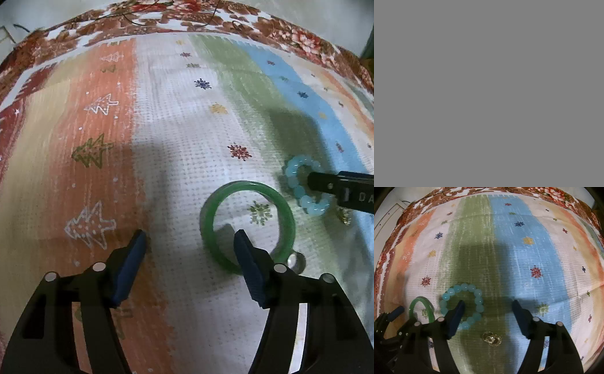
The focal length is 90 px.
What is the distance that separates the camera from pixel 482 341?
0.324 feet

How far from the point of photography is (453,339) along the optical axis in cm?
10.0

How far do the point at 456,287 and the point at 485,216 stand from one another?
180 mm

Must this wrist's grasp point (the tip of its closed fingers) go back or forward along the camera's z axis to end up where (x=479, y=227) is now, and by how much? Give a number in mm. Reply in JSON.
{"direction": "forward", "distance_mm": 34}

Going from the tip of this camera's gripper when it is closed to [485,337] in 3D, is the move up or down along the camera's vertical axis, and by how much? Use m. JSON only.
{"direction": "down", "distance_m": 0.040}

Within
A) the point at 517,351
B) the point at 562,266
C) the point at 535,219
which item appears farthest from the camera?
the point at 535,219

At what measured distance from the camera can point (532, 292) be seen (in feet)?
0.37

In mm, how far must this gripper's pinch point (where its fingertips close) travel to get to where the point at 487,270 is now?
51

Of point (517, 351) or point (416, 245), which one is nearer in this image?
point (517, 351)

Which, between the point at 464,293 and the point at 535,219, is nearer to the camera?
the point at 464,293

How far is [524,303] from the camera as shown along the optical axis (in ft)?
0.36

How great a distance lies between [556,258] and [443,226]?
272 millimetres

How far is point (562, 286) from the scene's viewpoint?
0.11 m

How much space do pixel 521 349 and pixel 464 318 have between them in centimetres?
9.5

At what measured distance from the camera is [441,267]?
139 mm

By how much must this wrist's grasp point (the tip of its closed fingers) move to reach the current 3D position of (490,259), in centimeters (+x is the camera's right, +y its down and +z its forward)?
(0.2, -6.8, 0.6)

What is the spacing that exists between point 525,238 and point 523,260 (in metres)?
0.05

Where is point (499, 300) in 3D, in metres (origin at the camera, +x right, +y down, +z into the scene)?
(0.014, 0.028, 0.116)

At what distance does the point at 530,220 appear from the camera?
0.532 feet

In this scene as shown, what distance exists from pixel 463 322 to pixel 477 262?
0.09m

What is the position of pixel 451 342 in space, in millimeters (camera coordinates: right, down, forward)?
(-56, 93, 99)

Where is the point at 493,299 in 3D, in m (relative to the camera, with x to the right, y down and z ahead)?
(0.006, 0.027, 0.117)

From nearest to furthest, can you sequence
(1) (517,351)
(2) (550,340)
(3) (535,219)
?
(2) (550,340)
(1) (517,351)
(3) (535,219)

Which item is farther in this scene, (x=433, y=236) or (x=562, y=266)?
(x=433, y=236)

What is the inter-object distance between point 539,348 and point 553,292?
0.10m

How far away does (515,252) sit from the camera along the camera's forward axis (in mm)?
136

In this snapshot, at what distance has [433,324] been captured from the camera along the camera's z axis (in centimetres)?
6.4
